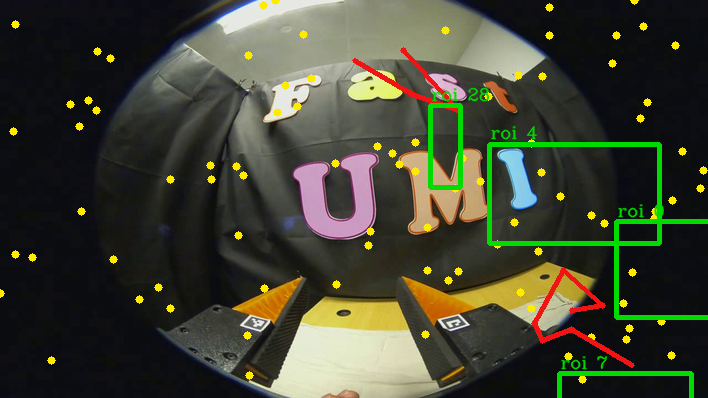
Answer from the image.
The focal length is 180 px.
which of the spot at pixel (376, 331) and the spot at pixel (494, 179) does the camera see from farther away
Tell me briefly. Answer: The spot at pixel (494, 179) is further.
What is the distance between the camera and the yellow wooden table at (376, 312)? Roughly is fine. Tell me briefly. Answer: 52cm from the camera.
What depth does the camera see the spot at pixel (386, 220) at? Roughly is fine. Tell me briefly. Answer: Close to 58cm.
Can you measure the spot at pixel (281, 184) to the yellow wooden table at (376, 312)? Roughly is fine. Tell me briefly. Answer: I get 64cm.
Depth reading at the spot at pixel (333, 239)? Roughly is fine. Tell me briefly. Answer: The camera is 60cm from the spot at pixel (333, 239).
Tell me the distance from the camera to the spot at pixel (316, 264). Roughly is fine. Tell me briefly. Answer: I'd say 61cm.
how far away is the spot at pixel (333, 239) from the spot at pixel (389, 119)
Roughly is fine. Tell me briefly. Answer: Somewhere around 54cm.
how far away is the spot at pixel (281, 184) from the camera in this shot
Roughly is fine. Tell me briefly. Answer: I'd say 62cm.
